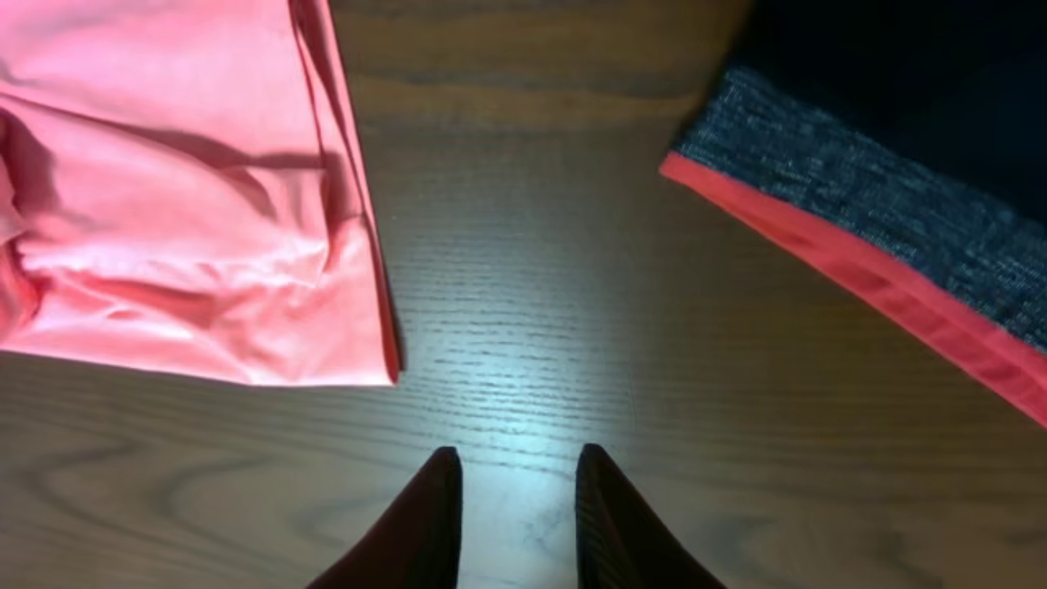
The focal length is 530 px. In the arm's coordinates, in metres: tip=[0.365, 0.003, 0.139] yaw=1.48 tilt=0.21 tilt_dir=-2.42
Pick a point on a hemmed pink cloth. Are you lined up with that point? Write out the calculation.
Hemmed pink cloth: at (998, 359)
Going straight down, the gripper lands at: (571, 275)
Gap right in the image ≈ 0.170 m
Gap up in the image ≈ -0.024 m
Image right, in the arm's axes = (cos(yaw), sin(yaw)) = (cos(1.48), sin(1.48)) = (0.091, 0.996)
Image up, in the arm's axes = (-sin(yaw), cos(yaw)) = (-0.996, 0.091)
Move = gap right × image right + gap up × image up = 0.170 × (0.091, 0.996) + (-0.024) × (-0.996, 0.091) = (0.039, 0.167) m
Goal = tip + move = (0.365, 0.003) + (0.039, 0.167) = (0.404, 0.170) m
Distance to move = √(0.039² + 0.167²) = 0.171 m
Lined up (within 0.02 m)? 0.171 ≥ 0.02, so no
